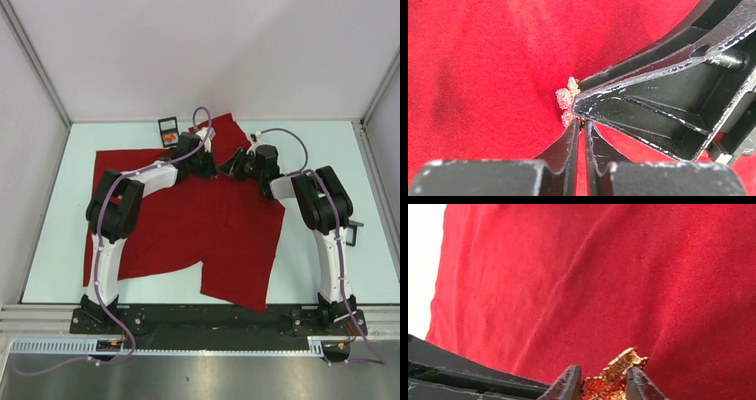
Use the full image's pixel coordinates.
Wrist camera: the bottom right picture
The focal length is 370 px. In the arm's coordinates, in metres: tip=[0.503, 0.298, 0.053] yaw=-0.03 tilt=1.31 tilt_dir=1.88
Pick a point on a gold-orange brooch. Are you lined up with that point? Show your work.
Gold-orange brooch: at (612, 380)
Going straight down, the gripper lands at: (603, 374)
Offset right in the picture: about 0.005 m
Offset up in the picture: about -0.003 m
Picture right, in the arm's axes = (cos(yaw), sin(yaw)) = (cos(-0.03), sin(-0.03)) = (1.000, -0.030)
Picture up, in the arm's axes = (-sin(yaw), cos(yaw)) = (0.030, 1.000)
Move = offset right * picture right + offset up * picture up = 0.005 * (1.000, -0.030) + (-0.003) * (0.030, 1.000) = (0.005, -0.003) m
Goal = tip + move = (0.503, 0.298) + (0.005, -0.003) = (0.508, 0.295) m
Distance to move = sqrt(0.005^2 + (-0.003)^2) = 0.006 m
Lined up (within 0.02 m)? 0.006 < 0.02, so yes
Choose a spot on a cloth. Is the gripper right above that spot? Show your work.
Cloth: at (752, 247)
Going straight down, the gripper lands at: (603, 374)
Offset right in the picture: about 0.059 m
Offset up in the picture: about 0.040 m
Picture right, in the arm's axes = (cos(yaw), sin(yaw)) = (cos(-0.03), sin(-0.03)) = (1.000, -0.030)
Picture up, in the arm's axes = (-sin(yaw), cos(yaw)) = (0.030, 1.000)
Move = offset right * picture right + offset up * picture up = 0.059 * (1.000, -0.030) + 0.040 * (0.030, 1.000) = (0.060, 0.038) m
Goal = tip + move = (0.503, 0.298) + (0.060, 0.038) = (0.563, 0.336) m
Distance to move = sqrt(0.060^2 + 0.038^2) = 0.071 m
Lined up (within 0.02 m)? 0.071 >= 0.02, so no
